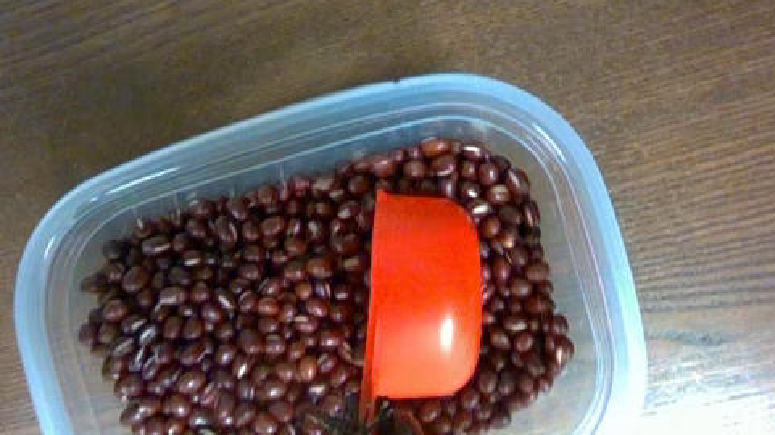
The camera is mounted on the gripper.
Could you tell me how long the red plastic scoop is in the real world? 5.3 centimetres
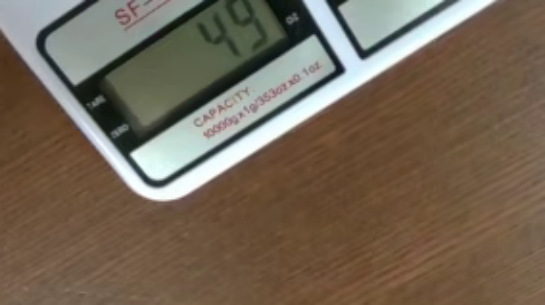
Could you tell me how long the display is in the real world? 5.2 centimetres
